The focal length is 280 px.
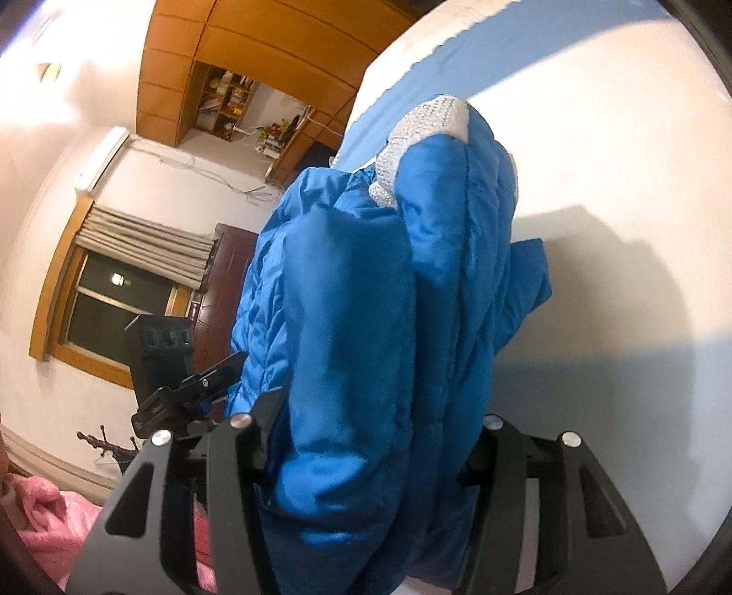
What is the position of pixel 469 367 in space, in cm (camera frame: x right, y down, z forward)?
(3.0, 2.0, 7.9)

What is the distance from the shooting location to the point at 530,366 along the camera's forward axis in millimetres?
165

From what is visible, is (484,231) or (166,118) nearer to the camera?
(484,231)

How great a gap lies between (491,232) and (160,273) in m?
2.674

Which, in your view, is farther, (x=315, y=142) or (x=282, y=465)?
(x=315, y=142)

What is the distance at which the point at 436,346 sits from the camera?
0.238 ft

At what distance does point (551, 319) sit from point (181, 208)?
301.5 cm

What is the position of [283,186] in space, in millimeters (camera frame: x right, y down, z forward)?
(-936, -1287, 2856)

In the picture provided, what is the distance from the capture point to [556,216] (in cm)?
18.1

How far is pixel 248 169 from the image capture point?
8.848 feet

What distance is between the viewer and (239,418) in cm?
7.5

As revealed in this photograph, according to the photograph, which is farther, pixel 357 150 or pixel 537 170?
pixel 357 150

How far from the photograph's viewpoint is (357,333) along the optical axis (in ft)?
0.215

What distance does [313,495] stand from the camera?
57 millimetres

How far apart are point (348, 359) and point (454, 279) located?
3.6 cm

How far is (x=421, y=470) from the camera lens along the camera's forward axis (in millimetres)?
69

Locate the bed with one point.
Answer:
(618, 229)

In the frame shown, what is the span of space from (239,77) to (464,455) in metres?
3.185

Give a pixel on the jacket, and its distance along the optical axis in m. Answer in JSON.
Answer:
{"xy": [388, 320], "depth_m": 0.068}
